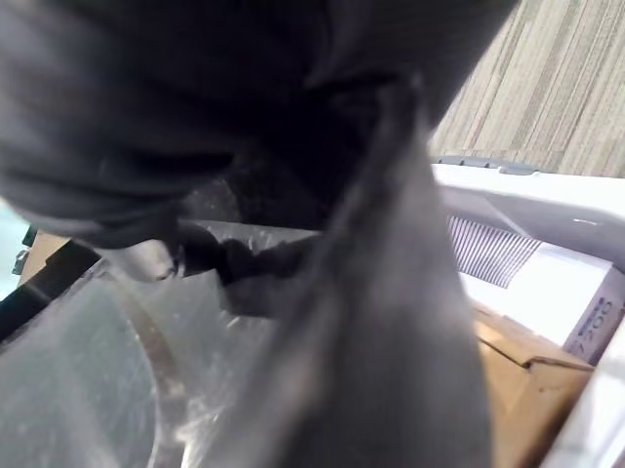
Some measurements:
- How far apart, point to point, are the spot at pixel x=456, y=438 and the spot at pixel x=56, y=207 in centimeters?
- 11.3 cm
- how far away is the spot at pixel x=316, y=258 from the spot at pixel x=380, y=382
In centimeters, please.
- 4.9 cm
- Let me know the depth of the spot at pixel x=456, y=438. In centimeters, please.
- 8.0 cm
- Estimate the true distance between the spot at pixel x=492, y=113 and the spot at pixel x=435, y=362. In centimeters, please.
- 98.2 cm
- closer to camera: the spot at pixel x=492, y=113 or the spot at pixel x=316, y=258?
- the spot at pixel x=316, y=258
